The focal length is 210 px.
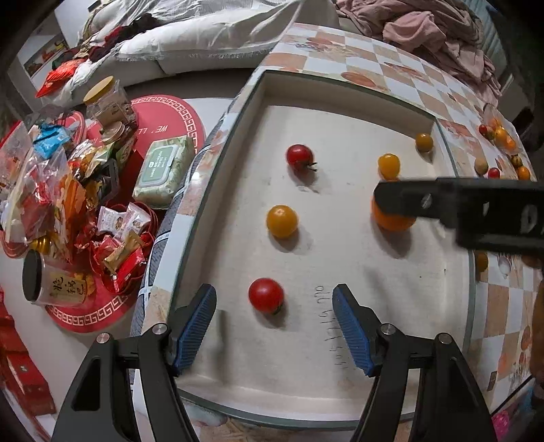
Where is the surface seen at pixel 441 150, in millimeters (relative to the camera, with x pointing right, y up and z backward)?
(180, 88, -160)

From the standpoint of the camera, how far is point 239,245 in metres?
0.146

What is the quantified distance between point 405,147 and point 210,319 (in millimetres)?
241

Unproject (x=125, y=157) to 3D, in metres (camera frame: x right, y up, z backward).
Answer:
(-0.305, 0.154, -0.330)

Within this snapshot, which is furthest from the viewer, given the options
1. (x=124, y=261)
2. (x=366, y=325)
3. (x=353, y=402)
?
(x=124, y=261)

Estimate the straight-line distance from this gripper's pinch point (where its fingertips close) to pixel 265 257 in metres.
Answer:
0.022

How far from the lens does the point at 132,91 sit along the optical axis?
1.076m

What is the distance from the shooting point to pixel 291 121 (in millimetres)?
190

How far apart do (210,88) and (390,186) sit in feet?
4.356

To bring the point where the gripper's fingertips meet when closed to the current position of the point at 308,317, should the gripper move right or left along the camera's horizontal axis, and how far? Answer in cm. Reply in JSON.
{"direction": "right", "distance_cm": 2.3}

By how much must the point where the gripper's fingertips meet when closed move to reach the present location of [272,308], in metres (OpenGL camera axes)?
(-0.001, -0.010, 0.014)

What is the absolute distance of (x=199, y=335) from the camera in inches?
3.37

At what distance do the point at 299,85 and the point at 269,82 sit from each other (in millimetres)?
33

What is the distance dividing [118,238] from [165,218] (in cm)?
22.6

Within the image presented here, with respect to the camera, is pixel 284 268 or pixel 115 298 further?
pixel 115 298

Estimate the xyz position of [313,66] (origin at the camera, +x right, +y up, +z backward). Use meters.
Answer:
(0.060, 0.252, -0.240)

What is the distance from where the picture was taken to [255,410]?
0.089 metres

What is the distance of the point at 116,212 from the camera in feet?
1.024

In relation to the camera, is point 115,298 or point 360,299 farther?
point 115,298

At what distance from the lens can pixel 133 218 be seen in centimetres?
31.2

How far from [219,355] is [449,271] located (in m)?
0.199

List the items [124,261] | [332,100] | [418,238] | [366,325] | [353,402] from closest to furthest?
1. [366,325]
2. [353,402]
3. [418,238]
4. [332,100]
5. [124,261]

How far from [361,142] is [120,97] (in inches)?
24.85

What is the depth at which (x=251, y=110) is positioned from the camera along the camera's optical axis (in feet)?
0.565

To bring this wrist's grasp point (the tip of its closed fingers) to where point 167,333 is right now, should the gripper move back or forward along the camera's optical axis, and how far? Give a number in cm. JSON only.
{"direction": "back", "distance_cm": 6.0}

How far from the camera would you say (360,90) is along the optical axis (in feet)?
0.573
